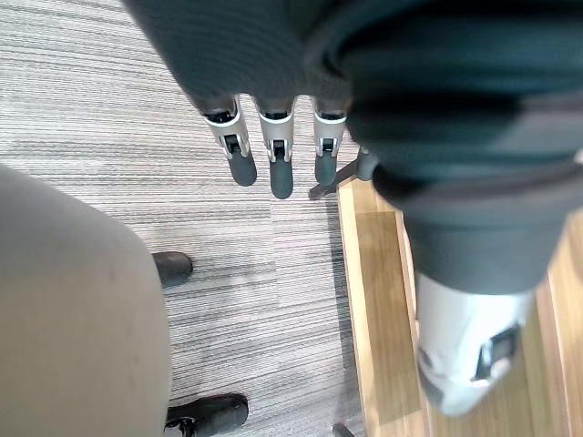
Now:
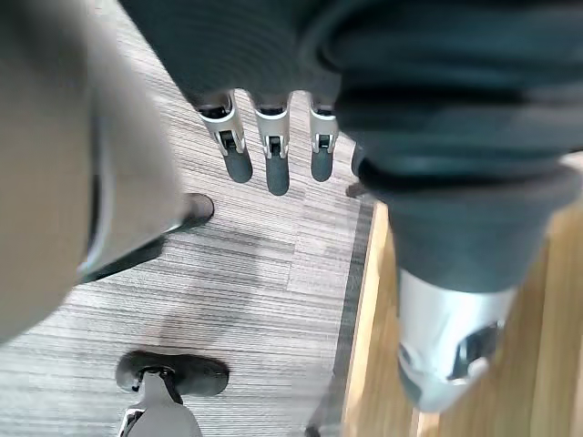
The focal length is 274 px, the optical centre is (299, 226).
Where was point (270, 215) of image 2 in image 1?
[242, 241]
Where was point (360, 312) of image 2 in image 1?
[352, 306]
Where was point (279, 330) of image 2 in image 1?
[282, 347]
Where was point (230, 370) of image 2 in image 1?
[247, 399]
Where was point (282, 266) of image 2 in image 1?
[269, 286]
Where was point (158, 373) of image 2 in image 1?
[177, 426]
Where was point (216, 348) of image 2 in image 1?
[227, 383]
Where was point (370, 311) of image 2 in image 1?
[361, 305]
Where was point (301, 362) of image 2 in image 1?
[311, 369]
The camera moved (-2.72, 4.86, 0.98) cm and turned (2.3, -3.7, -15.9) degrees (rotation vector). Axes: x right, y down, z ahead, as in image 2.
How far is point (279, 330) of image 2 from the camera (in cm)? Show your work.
Same point in image 1: (282, 347)
Lens distortion: small
Without the rotation = (282, 347) rotated by (-2.3, 3.7, 15.9) degrees = (265, 352)
Parallax in y = 352 − 330 = 22 px
Pixels from centre = 352 − 226 = 126 px
Depth = (focal length × move down − pixels from centre × move ahead) ÷ parallax = (274 × 4.86 − 126 × 0.98) ÷ 22 = (1331.64 − 123.48) ÷ 22 = 1208.16 ÷ 22 = 54.9 cm
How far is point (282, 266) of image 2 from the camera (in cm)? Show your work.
Same point in image 1: (269, 286)
Lens distortion: small
Without the rotation = (269, 286) rotated by (-2.3, 3.7, 15.9) degrees = (270, 289)
Parallax in y = 289 − 266 = 23 px
Pixels from centre = 289 − 226 = 63 px
Depth = (focal length × move down − pixels from centre × move ahead) ÷ parallax = (274 × 4.86 − 63 × 0.98) ÷ 23 = (1331.64 − 61.74) ÷ 23 = 1269.9 ÷ 23 = 55.2 cm
